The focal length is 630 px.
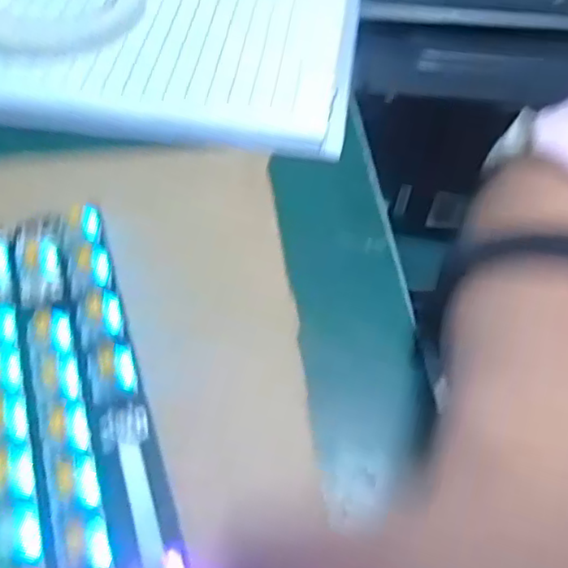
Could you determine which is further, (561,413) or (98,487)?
(98,487)

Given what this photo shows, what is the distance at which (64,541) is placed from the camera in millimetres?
183

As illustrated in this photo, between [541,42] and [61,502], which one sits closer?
[61,502]

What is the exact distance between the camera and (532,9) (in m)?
0.539

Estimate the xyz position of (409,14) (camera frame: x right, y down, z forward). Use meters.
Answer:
(0.104, -0.228, 0.538)

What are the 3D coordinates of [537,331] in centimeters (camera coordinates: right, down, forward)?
(6.9, 1.3, 18.1)

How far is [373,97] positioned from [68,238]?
33.1cm

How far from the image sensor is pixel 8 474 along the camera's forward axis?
19.1 centimetres

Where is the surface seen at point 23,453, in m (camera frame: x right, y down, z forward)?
(-0.083, 0.054, 0.196)

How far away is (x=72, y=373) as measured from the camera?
8.41 inches

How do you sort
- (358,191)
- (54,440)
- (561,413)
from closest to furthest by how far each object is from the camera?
(561,413)
(54,440)
(358,191)

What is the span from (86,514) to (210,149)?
6.92 inches

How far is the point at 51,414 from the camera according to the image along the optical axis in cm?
20.4

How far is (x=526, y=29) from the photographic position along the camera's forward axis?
535mm

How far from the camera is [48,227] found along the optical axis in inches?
9.82

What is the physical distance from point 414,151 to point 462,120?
0.048m

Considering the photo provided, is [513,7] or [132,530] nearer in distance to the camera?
[132,530]

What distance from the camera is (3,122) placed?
0.306 meters

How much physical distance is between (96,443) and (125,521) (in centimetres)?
2.7

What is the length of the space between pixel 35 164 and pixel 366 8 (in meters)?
0.356

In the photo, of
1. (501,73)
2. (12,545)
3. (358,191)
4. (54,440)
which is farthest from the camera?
(501,73)

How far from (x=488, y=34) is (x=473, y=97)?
0.212 ft

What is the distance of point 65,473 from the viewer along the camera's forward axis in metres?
0.194
